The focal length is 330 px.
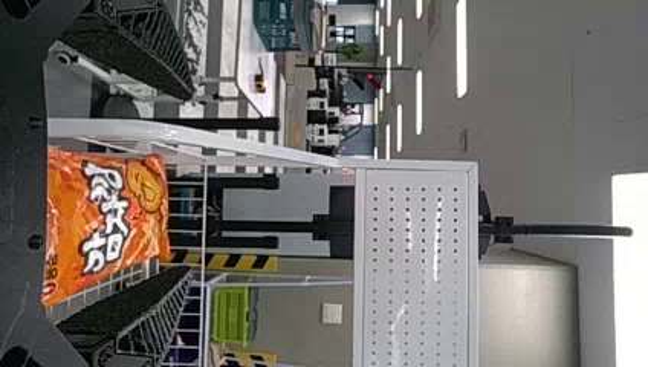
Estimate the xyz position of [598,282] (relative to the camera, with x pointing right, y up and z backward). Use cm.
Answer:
(160.0, -58.4, -191.2)

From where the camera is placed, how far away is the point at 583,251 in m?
2.036

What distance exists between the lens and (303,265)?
220.9 centimetres

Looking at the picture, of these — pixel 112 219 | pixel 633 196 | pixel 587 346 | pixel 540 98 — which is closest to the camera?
pixel 112 219

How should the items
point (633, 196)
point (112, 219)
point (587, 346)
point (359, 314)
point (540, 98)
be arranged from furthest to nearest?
point (540, 98) > point (587, 346) > point (633, 196) > point (359, 314) > point (112, 219)

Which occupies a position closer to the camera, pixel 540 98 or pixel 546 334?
pixel 546 334

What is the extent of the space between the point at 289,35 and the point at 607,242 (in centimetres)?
211.4

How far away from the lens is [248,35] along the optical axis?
1553 millimetres

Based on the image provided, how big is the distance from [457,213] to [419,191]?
0.071 metres

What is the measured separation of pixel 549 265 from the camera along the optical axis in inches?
82.63

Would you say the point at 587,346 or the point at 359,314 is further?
the point at 587,346

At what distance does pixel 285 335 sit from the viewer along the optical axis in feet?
7.088

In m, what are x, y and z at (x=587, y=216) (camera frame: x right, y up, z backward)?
(1.596, -0.207, -1.984)

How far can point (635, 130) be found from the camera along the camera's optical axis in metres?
1.679

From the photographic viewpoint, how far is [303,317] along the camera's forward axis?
7.092ft

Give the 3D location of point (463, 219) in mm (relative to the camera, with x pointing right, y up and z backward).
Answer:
(224, -60, -529)

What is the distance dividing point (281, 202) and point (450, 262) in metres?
1.808

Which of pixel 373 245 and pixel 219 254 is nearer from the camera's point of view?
pixel 373 245

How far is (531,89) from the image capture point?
102.37 inches

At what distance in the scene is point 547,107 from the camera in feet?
7.858

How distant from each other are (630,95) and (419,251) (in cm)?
195.7

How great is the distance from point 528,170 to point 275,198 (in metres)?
1.984

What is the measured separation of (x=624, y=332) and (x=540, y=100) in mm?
1612
